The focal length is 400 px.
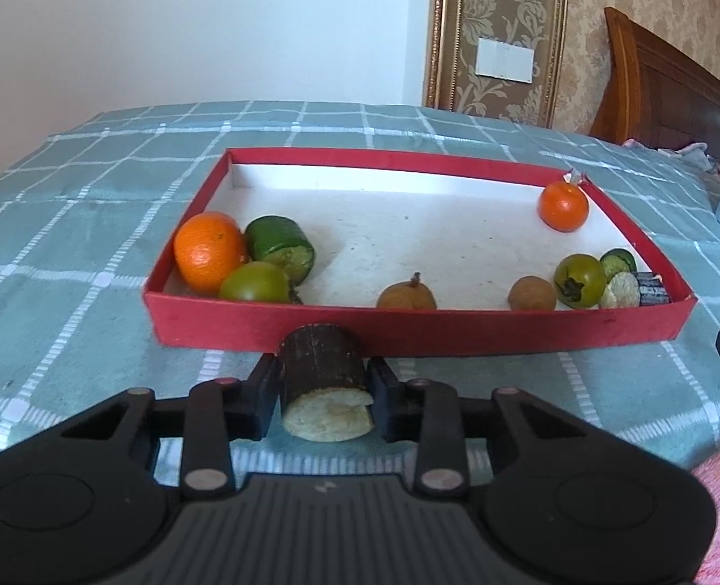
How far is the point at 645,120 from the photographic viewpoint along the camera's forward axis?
0.93m

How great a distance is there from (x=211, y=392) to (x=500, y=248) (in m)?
0.23

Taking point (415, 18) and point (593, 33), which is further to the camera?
point (593, 33)

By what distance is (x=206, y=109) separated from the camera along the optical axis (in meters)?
0.54

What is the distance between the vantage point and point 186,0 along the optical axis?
0.59 meters

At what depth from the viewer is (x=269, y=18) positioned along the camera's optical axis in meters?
0.67

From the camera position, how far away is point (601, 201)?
30.1 cm

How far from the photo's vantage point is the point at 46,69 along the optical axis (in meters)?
0.55

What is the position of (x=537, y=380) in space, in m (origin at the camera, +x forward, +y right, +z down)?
(0.183, 0.088, 0.044)

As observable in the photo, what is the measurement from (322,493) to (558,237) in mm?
300

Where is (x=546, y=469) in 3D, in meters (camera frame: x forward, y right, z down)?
(0.063, 0.034, 0.032)

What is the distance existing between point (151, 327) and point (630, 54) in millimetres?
1320

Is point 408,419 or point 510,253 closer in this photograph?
point 408,419

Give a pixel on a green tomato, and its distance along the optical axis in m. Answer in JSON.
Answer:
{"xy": [255, 284], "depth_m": 0.171}

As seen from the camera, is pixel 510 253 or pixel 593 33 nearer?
pixel 510 253

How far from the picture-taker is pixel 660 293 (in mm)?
193

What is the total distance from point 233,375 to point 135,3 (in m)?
0.82

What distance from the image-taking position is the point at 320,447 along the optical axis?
147mm
